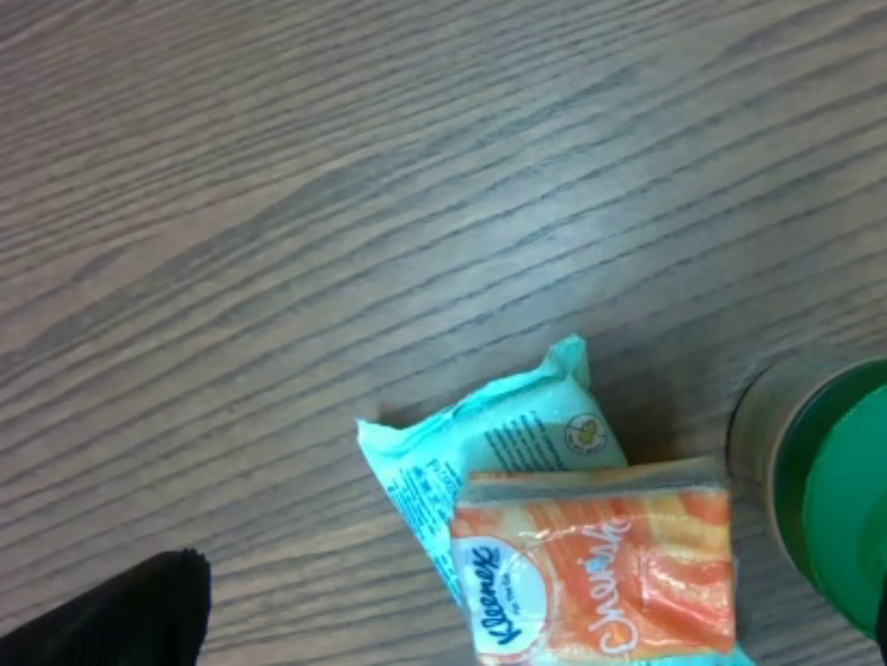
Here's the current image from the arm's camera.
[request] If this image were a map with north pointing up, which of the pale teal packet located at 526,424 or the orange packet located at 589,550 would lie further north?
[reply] The pale teal packet.
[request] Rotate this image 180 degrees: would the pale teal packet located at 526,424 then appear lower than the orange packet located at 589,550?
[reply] Yes.
